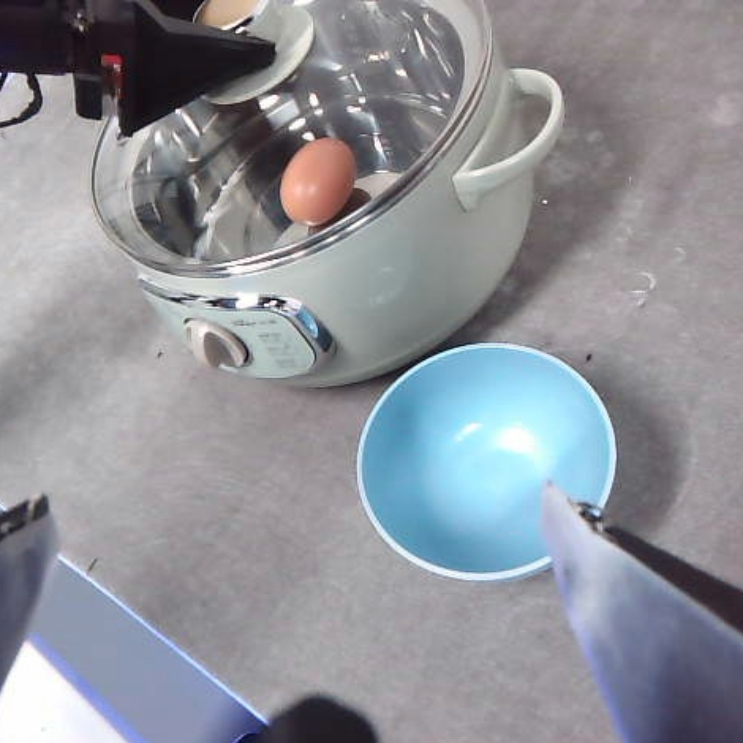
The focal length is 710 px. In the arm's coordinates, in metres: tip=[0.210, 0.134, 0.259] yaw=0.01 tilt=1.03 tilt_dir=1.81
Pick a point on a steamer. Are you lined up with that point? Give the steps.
Steamer: pixel (403, 285)
Going straight down, the gripper lands at: (493, 735)
Gap right in the picture: about -0.003 m
Gap up in the picture: about 0.189 m
Picture right, in the arm's axes = (cos(yaw), sin(yaw)) = (cos(0.01), sin(0.01)) = (1.000, 0.010)
Picture up, in the arm's axes = (-sin(yaw), cos(yaw)) = (-0.010, 1.000)
Move = gap right * picture right + gap up * picture up = -0.003 * (1.000, 0.010) + 0.189 * (-0.010, 1.000) = (-0.005, 0.189) m
Goal = tip + move = (0.210, 0.134) + (-0.005, 0.189) = (0.205, 0.323) m
Distance to move = sqrt((-0.005)^2 + 0.189^2) = 0.189 m
Lined up (within 0.02 m)? 0.189 >= 0.02, so no
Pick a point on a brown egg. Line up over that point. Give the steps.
Brown egg: pixel (320, 181)
Going straight down, the gripper lands at: (493, 735)
Gap right in the picture: about -0.048 m
Gap up in the picture: about 0.288 m
Picture right, in the arm's axes = (cos(yaw), sin(yaw)) = (cos(0.01), sin(0.01)) = (1.000, 0.010)
Picture up, in the arm's axes = (-sin(yaw), cos(yaw)) = (-0.010, 1.000)
Move = gap right * picture right + gap up * picture up = -0.048 * (1.000, 0.010) + 0.288 * (-0.010, 1.000) = (-0.051, 0.288) m
Goal = tip + move = (0.210, 0.134) + (-0.051, 0.288) = (0.159, 0.422) m
Distance to move = sqrt((-0.051)^2 + 0.288^2) = 0.292 m
Lined up already (within 0.02 m)? 0.292 >= 0.02, so no
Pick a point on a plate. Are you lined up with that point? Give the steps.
Plate: pixel (486, 460)
Going straight down, the gripper lands at: (493, 735)
Gap right in the picture: about 0.017 m
Gap up in the picture: about 0.127 m
Picture right, in the arm's axes = (cos(yaw), sin(yaw)) = (cos(0.01), sin(0.01)) = (1.000, 0.010)
Picture up, in the arm's axes = (-sin(yaw), cos(yaw)) = (-0.010, 1.000)
Move = gap right * picture right + gap up * picture up = 0.017 * (1.000, 0.010) + 0.127 * (-0.010, 1.000) = (0.016, 0.127) m
Goal = tip + move = (0.210, 0.134) + (0.016, 0.127) = (0.226, 0.261) m
Distance to move = sqrt(0.016^2 + 0.127^2) = 0.128 m
Lined up (within 0.02 m)? 0.128 >= 0.02, so no
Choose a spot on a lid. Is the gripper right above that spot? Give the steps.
Lid: pixel (388, 95)
Going straight down, the gripper lands at: (493, 735)
Gap right in the picture: about -0.002 m
Gap up in the picture: about 0.343 m
Picture right, in the arm's axes = (cos(yaw), sin(yaw)) = (cos(0.01), sin(0.01)) = (1.000, 0.010)
Picture up, in the arm's axes = (-sin(yaw), cos(yaw)) = (-0.010, 1.000)
Move = gap right * picture right + gap up * picture up = -0.002 * (1.000, 0.010) + 0.343 * (-0.010, 1.000) = (-0.005, 0.343) m
Goal = tip + move = (0.210, 0.134) + (-0.005, 0.343) = (0.205, 0.477) m
Distance to move = sqrt((-0.005)^2 + 0.343^2) = 0.343 m
Lined up (within 0.02 m)? 0.343 >= 0.02, so no
